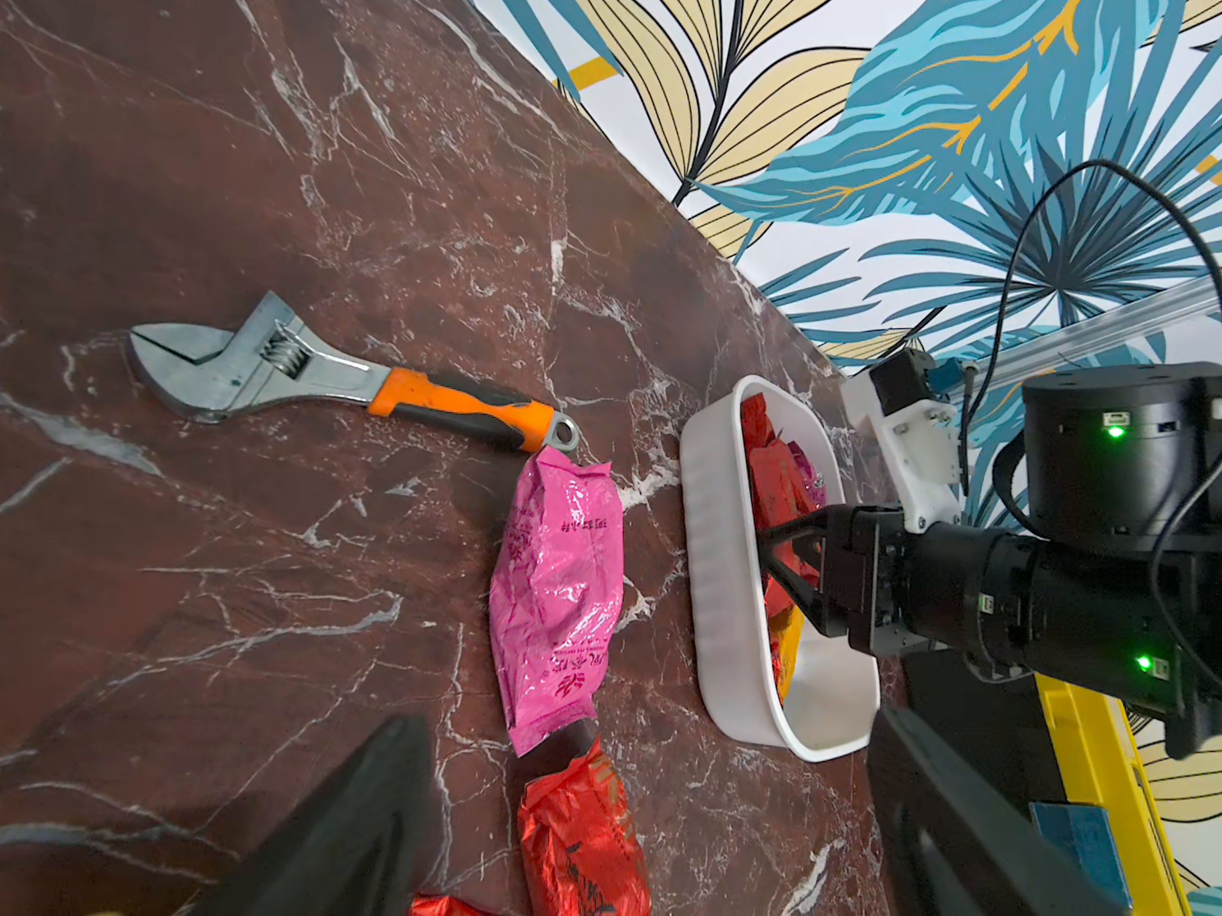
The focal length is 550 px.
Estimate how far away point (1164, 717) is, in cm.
20.7
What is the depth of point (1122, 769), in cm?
48.4
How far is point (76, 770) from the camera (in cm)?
16.0
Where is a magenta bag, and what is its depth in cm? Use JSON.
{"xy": [559, 565], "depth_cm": 26.6}
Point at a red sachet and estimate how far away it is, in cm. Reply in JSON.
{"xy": [586, 869], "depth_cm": 24.8}
